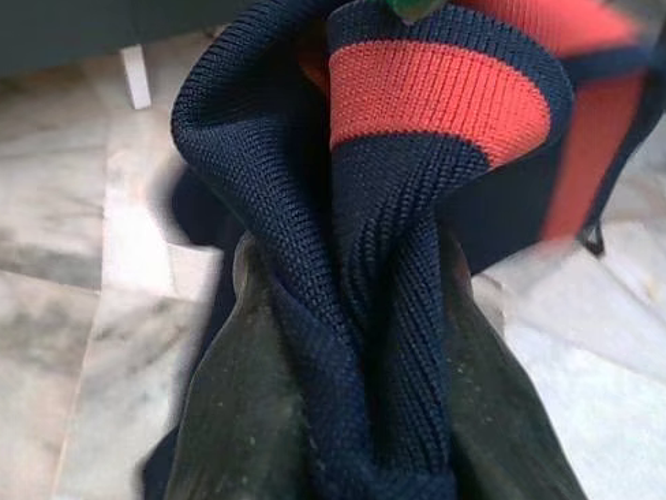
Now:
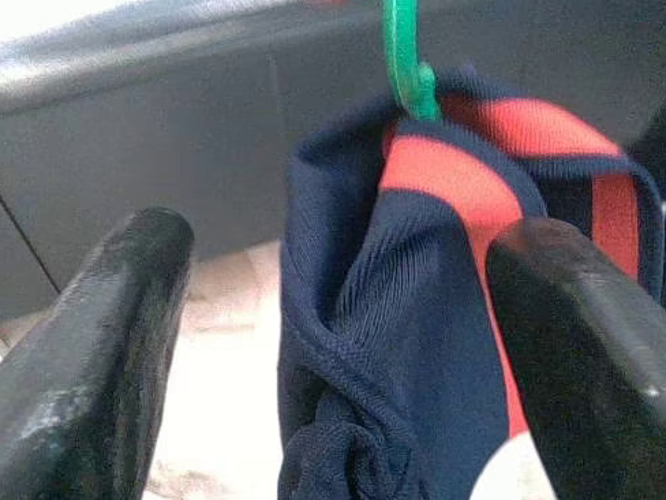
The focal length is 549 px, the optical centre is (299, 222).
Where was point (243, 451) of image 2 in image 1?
[101, 234]
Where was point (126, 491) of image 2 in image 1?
on the gripper
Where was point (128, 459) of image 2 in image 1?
on the gripper
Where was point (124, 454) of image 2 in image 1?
on the gripper
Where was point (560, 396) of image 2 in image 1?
on the gripper
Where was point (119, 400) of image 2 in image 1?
on the gripper
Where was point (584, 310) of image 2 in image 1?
on the gripper
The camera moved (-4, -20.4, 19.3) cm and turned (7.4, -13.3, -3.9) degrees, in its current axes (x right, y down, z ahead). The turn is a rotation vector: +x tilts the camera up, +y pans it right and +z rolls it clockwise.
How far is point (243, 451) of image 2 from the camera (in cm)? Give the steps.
Match in image 1: (101, 234)
Lens distortion: small
Without the rotation = (101, 234) rotated by (-7.4, 13.3, 3.9) degrees = (232, 294)
Parallax in y = 294 - 451 = -157 px
Pixels from centre = 294 - 222 = 72 px
Depth = (focal length * move down - pixels from centre * move ahead) / parallax = (549 * (-20.4) - 72 * 19.3) / (-157) = (-11199.6 - 1389.6) / (-157) = -12589.2 / (-157) = 80.2 cm
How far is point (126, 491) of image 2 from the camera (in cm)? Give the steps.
Match in image 1: it moves with the camera, so can't triangulate
Estimated depth ~ 6.6 cm
